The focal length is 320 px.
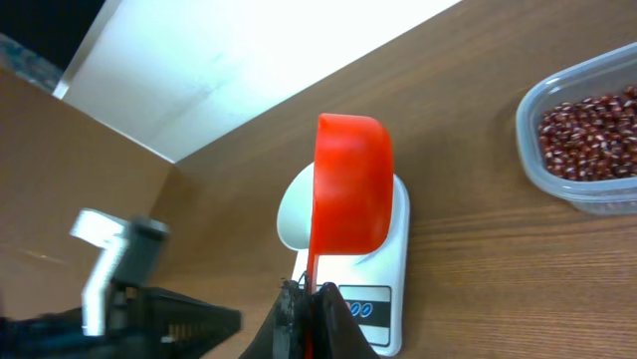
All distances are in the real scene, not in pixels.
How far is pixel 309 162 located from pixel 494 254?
0.34 metres

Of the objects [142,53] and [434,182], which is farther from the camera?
[142,53]

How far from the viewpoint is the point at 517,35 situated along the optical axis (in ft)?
1.34

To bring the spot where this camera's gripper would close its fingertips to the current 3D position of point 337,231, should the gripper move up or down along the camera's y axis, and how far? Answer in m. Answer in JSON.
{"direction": "up", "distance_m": 0.020}

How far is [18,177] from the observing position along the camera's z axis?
2.676ft

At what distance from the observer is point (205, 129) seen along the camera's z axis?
0.93 metres

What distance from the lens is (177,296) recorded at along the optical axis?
0.26m

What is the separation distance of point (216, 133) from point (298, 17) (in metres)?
0.46

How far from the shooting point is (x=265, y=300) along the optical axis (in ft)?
1.52

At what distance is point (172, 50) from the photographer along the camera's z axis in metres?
0.71

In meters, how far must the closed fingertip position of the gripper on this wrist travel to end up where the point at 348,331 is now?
0.03

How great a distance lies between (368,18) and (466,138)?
0.32 m

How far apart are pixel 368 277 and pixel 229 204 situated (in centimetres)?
42.2

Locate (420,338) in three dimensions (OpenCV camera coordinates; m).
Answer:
(0.098, 0.148, 0.300)

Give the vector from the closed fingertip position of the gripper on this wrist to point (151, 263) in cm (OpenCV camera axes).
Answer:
(-11.4, 2.4, 13.0)

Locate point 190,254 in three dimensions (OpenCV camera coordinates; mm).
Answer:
(-268, 161, 690)

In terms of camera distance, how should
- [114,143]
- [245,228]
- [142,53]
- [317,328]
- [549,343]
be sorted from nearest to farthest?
[317,328], [549,343], [245,228], [142,53], [114,143]

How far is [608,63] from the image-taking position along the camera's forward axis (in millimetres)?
243

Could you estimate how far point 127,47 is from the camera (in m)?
0.73

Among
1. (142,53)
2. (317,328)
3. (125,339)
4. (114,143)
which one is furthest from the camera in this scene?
(114,143)

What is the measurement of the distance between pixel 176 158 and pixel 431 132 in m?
0.91

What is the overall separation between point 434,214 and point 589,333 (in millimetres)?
160

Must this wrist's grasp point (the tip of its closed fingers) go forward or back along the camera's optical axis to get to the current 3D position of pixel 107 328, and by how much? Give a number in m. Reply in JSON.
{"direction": "forward", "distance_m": 0.113}

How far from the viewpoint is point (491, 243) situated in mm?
301

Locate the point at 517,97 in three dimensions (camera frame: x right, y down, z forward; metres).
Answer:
(0.228, -0.093, 0.363)

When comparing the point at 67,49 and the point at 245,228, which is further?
the point at 67,49

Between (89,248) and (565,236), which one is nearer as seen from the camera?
(565,236)
